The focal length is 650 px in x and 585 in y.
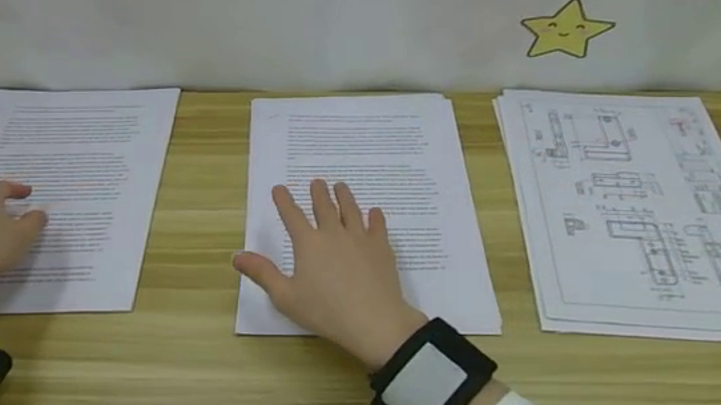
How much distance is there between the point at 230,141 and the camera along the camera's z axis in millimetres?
674

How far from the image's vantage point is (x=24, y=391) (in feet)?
1.643

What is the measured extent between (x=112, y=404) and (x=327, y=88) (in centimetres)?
43.2

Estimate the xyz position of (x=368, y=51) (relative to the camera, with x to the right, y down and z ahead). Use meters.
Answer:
(0.009, -0.185, 0.705)

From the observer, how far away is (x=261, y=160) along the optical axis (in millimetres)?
655

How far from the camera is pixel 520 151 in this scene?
26.61 inches

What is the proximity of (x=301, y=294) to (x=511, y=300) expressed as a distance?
199 mm

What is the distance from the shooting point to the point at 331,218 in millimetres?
521

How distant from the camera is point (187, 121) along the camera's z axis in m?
0.691

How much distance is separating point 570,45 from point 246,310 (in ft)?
1.431

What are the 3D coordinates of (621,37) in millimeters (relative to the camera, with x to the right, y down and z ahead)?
(268, -188, 668)

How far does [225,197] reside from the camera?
62.6cm

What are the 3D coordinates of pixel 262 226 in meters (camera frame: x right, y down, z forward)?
(-0.092, 0.024, 0.608)

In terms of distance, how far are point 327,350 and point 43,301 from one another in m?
0.241

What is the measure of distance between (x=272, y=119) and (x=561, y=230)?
31.1 cm

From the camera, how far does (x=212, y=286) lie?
1.855 feet

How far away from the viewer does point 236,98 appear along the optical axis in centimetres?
72.2
